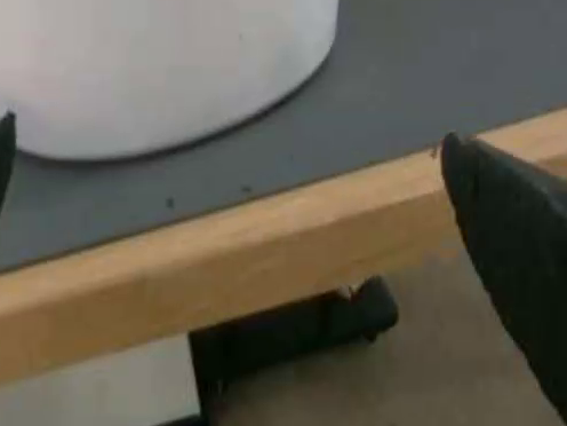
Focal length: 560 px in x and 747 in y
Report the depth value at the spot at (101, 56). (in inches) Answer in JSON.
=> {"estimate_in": 8.2}
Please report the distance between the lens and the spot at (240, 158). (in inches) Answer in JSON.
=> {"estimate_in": 9.2}
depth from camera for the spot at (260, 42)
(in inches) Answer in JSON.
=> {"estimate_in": 9.2}
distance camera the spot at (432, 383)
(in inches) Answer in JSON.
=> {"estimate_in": 49.8}
